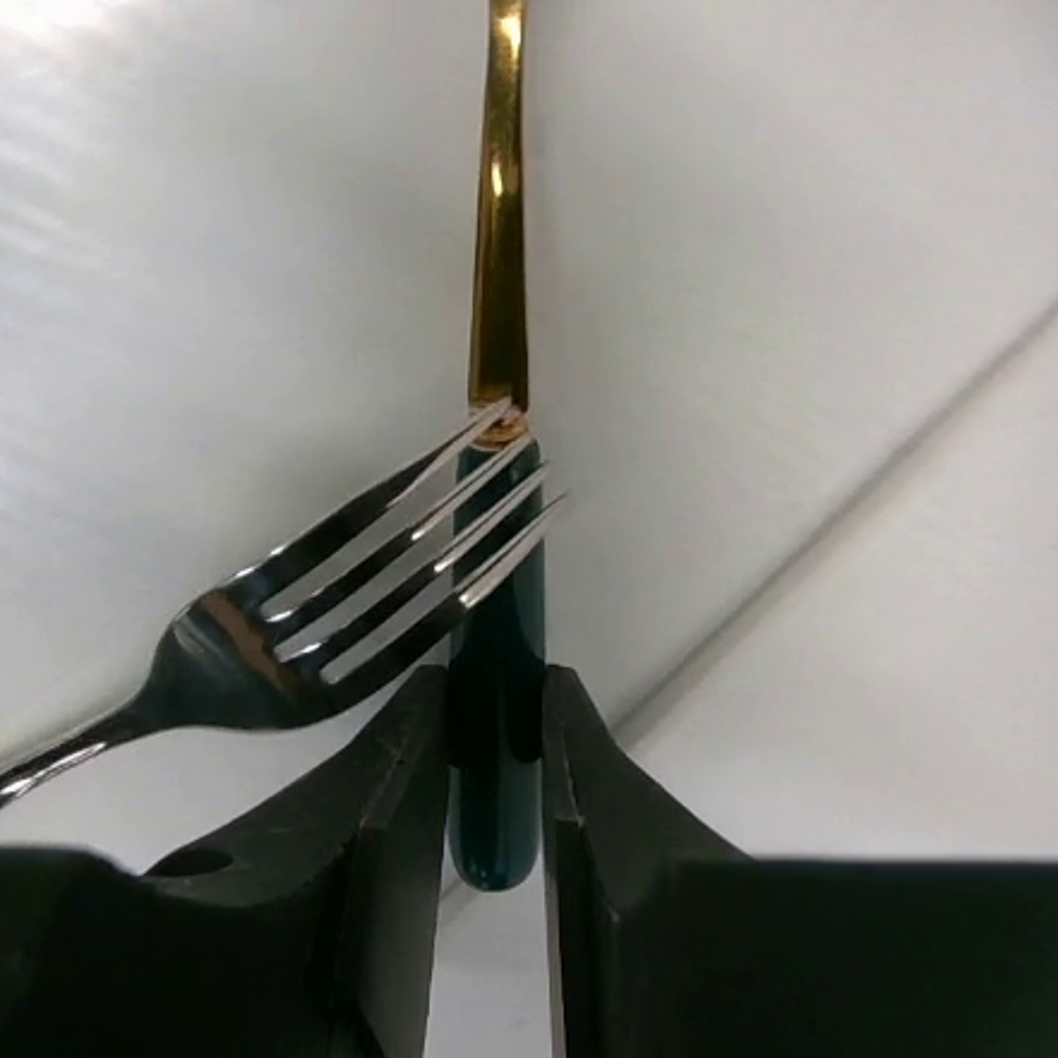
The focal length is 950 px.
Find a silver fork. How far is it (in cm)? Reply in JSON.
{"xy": [236, 665], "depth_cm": 13.1}
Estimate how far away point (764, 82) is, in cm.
12.5
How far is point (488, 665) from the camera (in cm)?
14.0
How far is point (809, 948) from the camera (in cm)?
3.2
